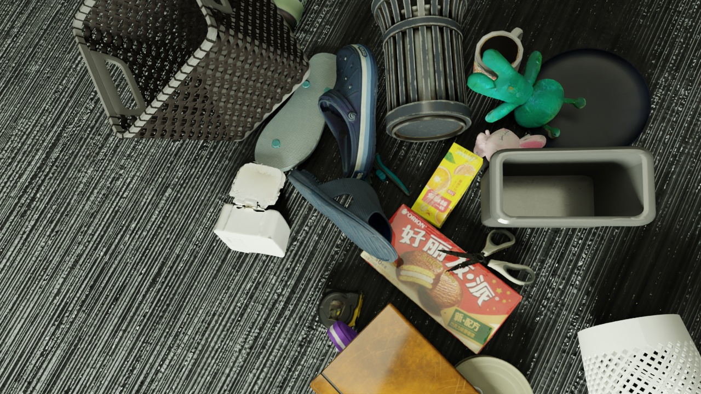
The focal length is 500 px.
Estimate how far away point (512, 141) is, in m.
0.801
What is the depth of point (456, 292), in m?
0.775
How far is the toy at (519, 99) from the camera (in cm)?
79.7
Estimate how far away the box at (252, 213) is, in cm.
85.8
